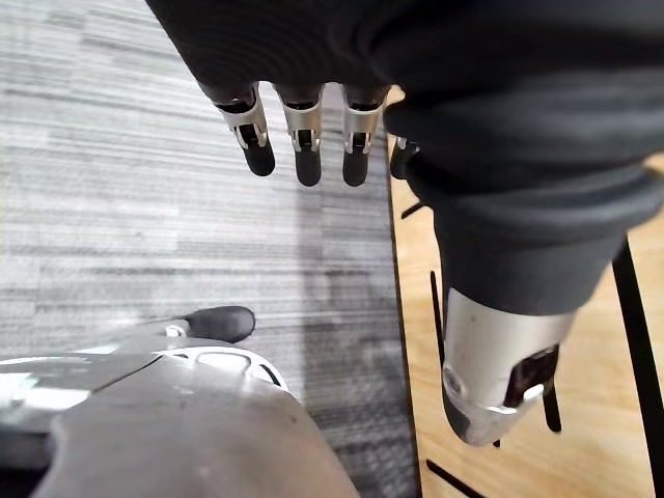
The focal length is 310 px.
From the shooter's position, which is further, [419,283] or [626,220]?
[419,283]

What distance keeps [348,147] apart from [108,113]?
25.70 inches

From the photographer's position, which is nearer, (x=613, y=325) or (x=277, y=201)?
(x=613, y=325)

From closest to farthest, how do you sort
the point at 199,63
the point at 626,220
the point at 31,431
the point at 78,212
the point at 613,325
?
the point at 626,220 → the point at 199,63 → the point at 31,431 → the point at 613,325 → the point at 78,212

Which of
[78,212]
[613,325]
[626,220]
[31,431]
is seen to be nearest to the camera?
[626,220]

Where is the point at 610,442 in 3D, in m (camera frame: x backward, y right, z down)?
(-0.265, 0.230, 0.156)

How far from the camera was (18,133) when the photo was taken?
53.9 cm

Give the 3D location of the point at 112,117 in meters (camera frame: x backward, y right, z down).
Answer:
(-0.594, -0.432, -0.267)

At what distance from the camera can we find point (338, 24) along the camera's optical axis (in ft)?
0.200

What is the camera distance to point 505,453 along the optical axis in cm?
38.2

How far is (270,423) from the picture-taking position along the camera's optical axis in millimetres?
158

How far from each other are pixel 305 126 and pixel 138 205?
556mm

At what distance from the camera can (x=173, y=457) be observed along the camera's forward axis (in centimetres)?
11.9

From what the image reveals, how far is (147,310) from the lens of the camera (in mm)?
537

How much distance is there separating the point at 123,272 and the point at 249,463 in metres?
0.539

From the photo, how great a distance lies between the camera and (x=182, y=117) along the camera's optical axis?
2.091 ft

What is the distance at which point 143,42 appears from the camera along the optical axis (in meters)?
0.649

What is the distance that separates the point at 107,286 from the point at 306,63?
1.965 ft

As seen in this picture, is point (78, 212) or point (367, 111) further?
point (78, 212)

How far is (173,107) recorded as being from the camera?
2.090ft

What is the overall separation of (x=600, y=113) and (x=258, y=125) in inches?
4.85

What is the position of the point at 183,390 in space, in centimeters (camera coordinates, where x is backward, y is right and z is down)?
(-18.3, -9.2, 7.7)

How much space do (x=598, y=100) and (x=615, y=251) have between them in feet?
0.106
